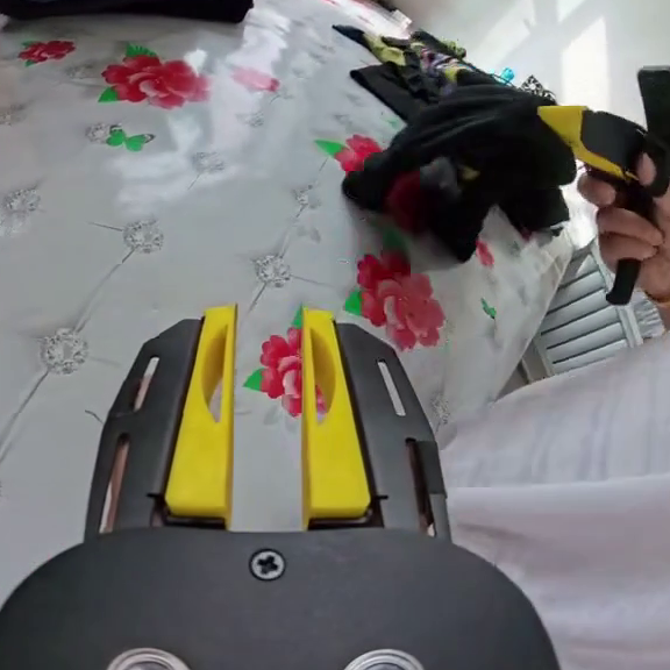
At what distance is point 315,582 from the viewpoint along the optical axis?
0.046 meters

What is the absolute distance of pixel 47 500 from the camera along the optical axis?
6.17 inches

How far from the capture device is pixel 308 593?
0.044m

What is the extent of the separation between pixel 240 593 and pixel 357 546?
22mm

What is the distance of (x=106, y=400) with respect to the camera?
0.681 ft

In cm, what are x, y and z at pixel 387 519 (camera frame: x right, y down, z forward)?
(1.3, 3.9, 6.5)

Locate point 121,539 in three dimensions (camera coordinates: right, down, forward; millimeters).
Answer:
(-35, 37, 43)

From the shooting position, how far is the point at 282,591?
0.044 metres

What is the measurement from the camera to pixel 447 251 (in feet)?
1.795

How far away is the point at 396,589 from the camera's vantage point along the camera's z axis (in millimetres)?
47

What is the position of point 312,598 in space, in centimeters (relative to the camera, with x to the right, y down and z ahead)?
(-0.2, 4.3, 4.4)

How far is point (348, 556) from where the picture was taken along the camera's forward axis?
5.0 cm

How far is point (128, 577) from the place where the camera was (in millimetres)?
38

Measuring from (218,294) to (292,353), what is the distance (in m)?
0.089
